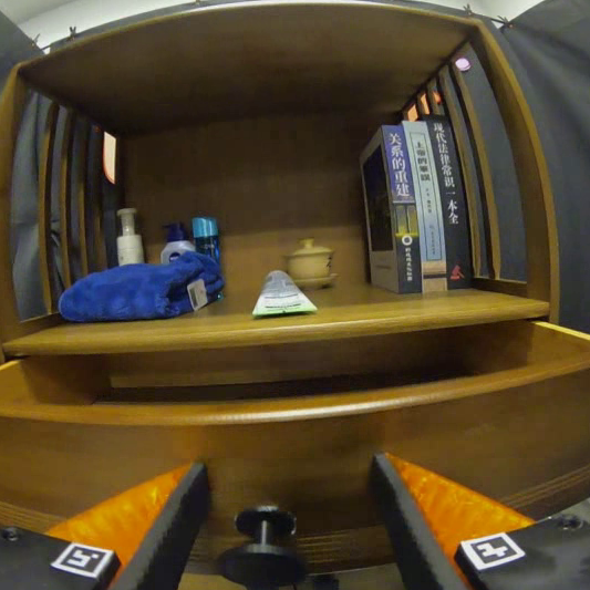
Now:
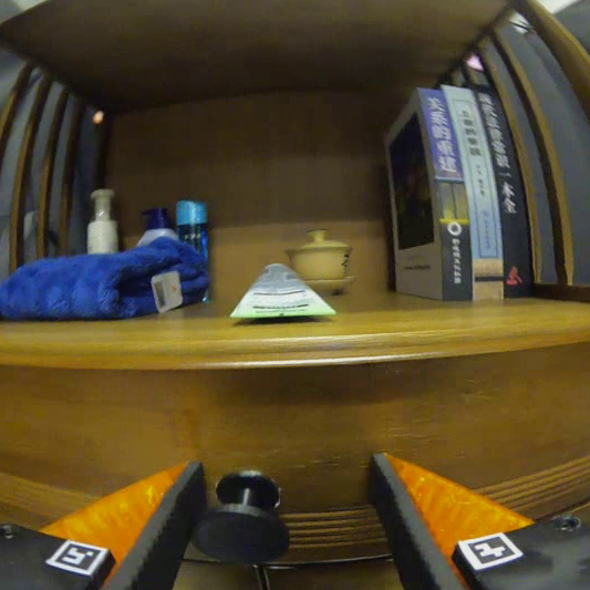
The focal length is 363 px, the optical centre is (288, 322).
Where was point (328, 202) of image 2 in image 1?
[315, 210]
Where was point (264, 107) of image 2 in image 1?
[256, 128]
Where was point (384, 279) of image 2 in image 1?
[363, 273]
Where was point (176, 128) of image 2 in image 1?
[180, 149]
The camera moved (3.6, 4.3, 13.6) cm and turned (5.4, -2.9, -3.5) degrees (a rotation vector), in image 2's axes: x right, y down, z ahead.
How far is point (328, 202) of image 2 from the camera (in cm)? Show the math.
Same point in image 1: (315, 210)
Lens distortion: too large to triangulate
Estimated depth ≈ 54.0 cm
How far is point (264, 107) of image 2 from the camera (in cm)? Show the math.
Same point in image 1: (256, 128)
Lens distortion: too large to triangulate
Estimated depth ≈ 51.7 cm
